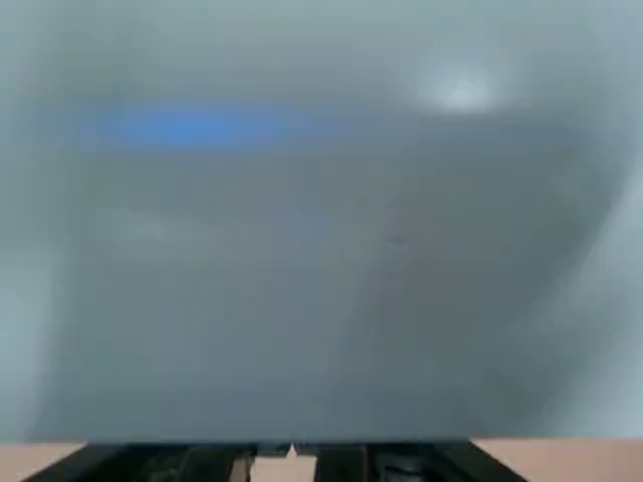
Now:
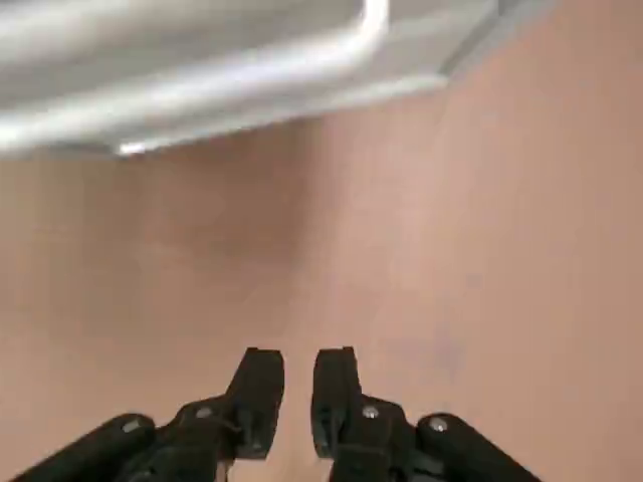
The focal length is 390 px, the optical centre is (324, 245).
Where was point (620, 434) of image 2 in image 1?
out of view
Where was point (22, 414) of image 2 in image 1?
out of view
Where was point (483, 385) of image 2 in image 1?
out of view
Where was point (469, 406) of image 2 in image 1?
out of view
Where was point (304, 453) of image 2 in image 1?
out of view
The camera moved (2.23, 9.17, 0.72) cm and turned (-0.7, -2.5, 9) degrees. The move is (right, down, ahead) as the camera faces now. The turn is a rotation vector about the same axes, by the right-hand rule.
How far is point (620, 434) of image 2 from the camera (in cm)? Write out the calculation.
Match in image 1: out of view, so can't triangulate
Estimated depth ~ 42.1 cm
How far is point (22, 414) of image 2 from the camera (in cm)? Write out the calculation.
Match in image 1: out of view, so can't triangulate
Estimated depth ~ 46.1 cm
